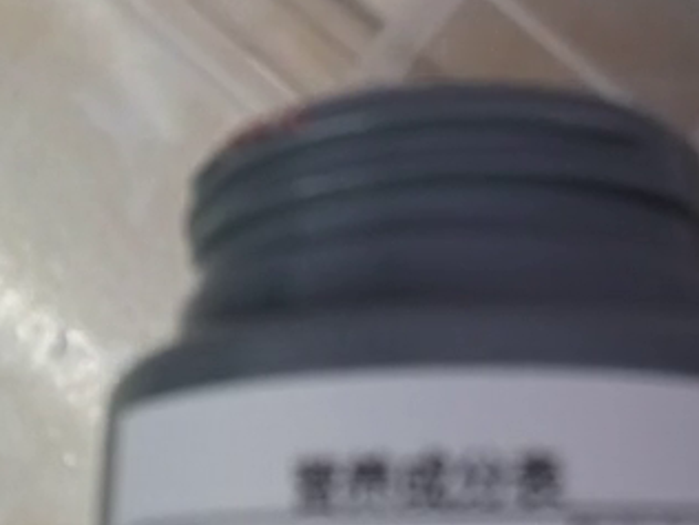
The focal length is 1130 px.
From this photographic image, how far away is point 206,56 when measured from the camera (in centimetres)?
13.3

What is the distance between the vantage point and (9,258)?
5.69 inches

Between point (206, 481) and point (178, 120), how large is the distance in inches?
3.22

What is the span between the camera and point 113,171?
0.139m

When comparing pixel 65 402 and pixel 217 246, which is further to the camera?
pixel 65 402

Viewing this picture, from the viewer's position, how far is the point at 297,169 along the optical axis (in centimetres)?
7.2

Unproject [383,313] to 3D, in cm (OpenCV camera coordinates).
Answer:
(0.2, 0.3, 6.1)

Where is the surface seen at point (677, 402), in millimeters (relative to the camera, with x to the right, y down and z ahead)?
(18, 8, 60)

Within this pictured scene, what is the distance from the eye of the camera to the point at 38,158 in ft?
0.463

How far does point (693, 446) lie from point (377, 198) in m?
0.024

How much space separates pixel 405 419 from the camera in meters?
0.057

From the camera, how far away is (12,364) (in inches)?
5.80

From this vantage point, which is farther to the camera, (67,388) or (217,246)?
(67,388)

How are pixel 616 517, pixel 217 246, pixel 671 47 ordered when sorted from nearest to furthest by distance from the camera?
pixel 616 517
pixel 217 246
pixel 671 47

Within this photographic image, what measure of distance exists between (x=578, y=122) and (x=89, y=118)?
0.271 feet

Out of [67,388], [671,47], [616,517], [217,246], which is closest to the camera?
[616,517]

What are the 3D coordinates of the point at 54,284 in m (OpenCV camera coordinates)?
(-0.038, 0.003, 0.144)

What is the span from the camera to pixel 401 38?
0.127 metres

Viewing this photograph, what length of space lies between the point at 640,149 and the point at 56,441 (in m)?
0.100

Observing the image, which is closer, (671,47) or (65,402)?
(671,47)

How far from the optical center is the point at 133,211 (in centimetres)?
13.9
